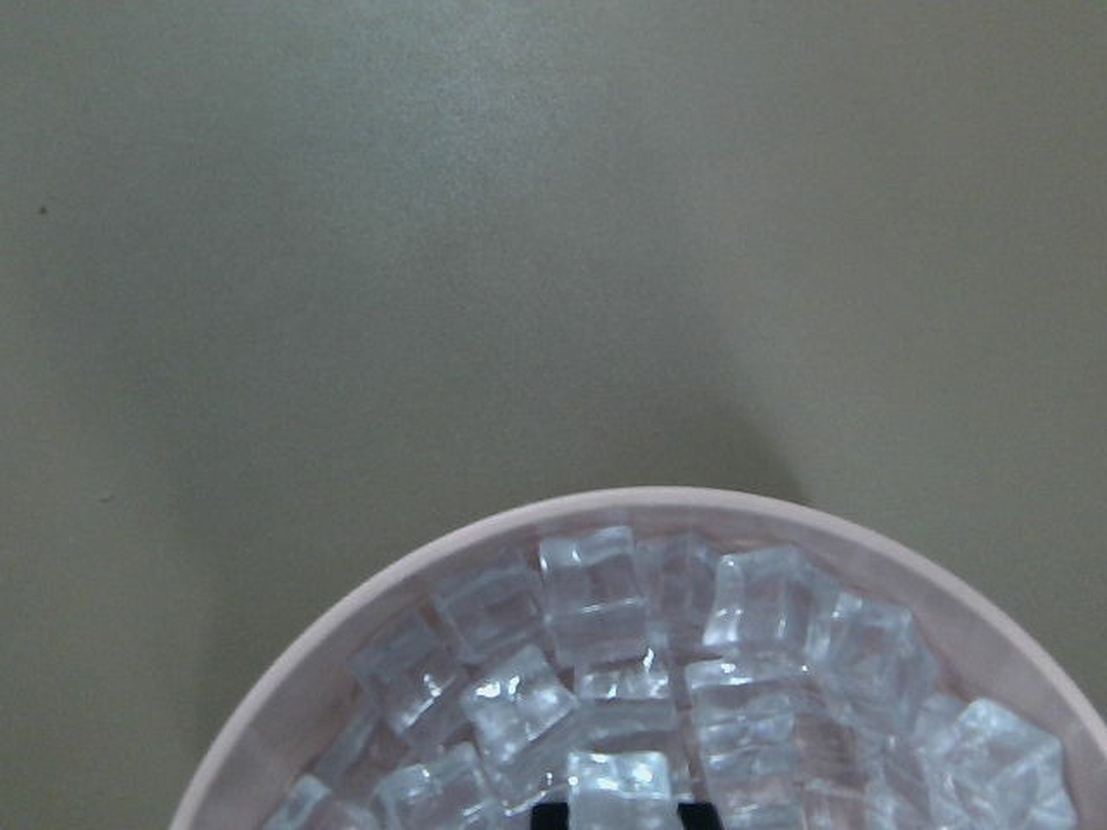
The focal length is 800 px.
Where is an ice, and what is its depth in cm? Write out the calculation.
Pixel: (616, 791)
Endpoints: (569, 791), (670, 791)
Size in pixels = 670 - 569 = 101 px
Real size ~ 1.9 cm
Depth = focal length * real size / size in pixels = 800 * 1.9 / 101 = 15.0 cm
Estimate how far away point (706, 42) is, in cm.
26.5
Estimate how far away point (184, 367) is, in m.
0.256
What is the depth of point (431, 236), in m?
0.259
